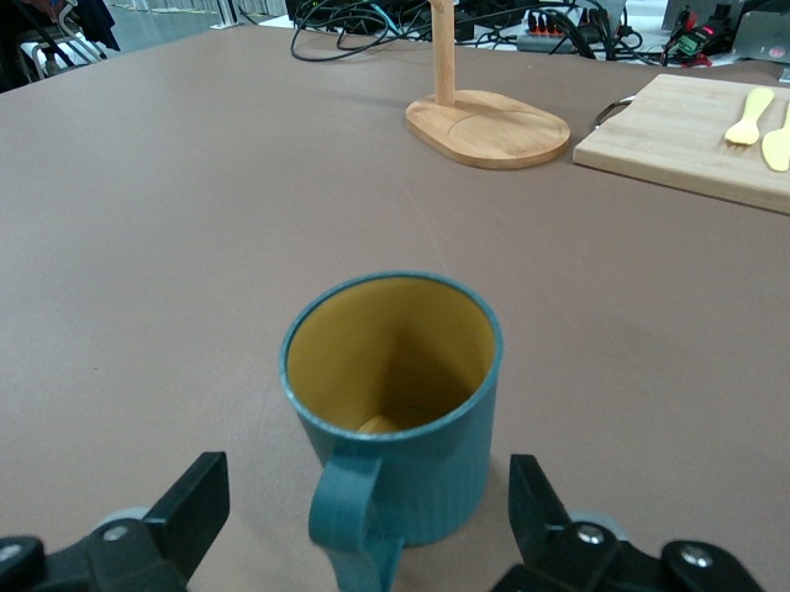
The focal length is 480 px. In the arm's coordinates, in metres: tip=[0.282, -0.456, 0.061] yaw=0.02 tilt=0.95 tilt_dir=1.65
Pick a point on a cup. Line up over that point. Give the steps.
Cup: at (395, 407)
Spot straight below the gripper: (368, 482)
Offset right in the image: about 0.003 m
Offset up in the image: about 0.079 m
Image right, in the arm's axes = (cos(yaw), sin(yaw)) = (cos(0.02), sin(0.02)) = (1.000, 0.020)
Image up, in the arm's axes = (-sin(yaw), cos(yaw)) = (-0.020, 1.000)
Move = offset right * image right + offset up * image up = 0.003 * (1.000, 0.020) + 0.079 * (-0.020, 1.000) = (0.001, 0.079) m
New position = tip + move = (0.282, -0.456) + (0.001, 0.079) = (0.283, -0.377) m
Length of the move = sqrt(0.001^2 + 0.079^2) = 0.079 m
Lined up already (within 0.02 m)? 0.079 >= 0.02, so no
